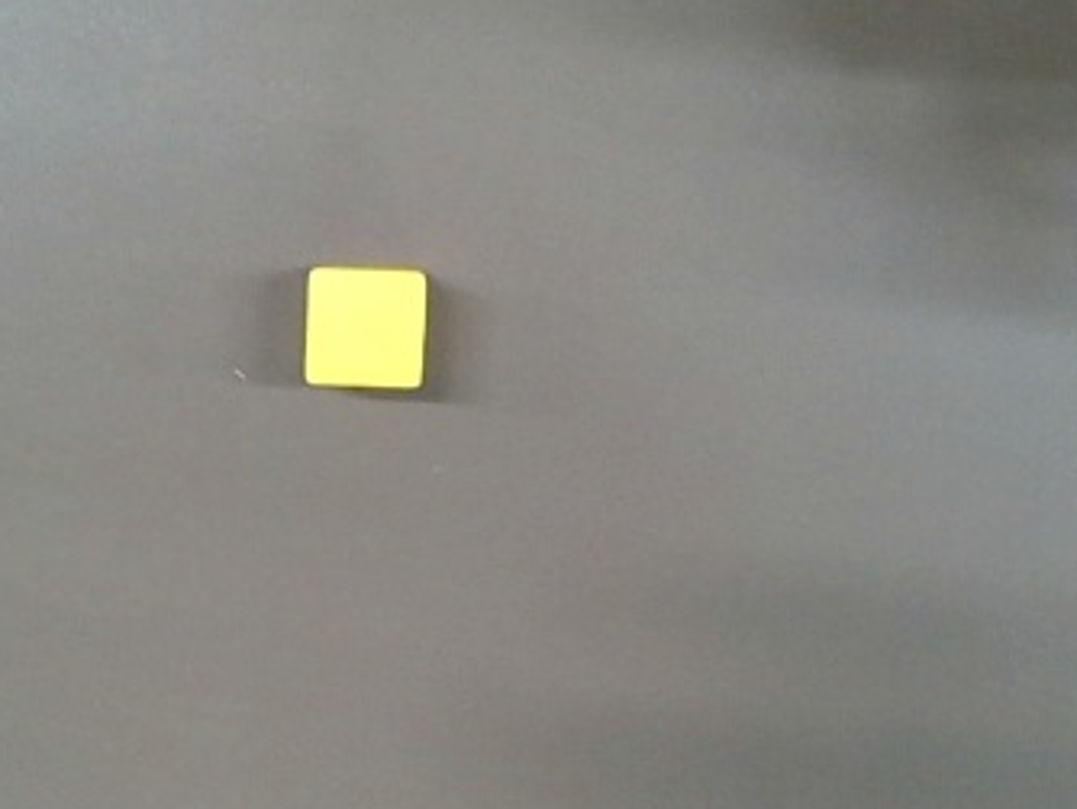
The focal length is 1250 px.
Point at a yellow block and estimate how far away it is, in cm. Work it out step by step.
Position in the image: (365, 330)
Edge pixels: (367, 269), (367, 388)
Size in pixels = 388 - 269 = 119 px
Real size ≈ 5.1 cm
Depth = focal length * real size / size in pixels = 1250 * 5.1 / 119 = 53.6 cm
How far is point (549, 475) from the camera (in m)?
0.592
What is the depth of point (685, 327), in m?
0.579
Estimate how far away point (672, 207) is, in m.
0.571
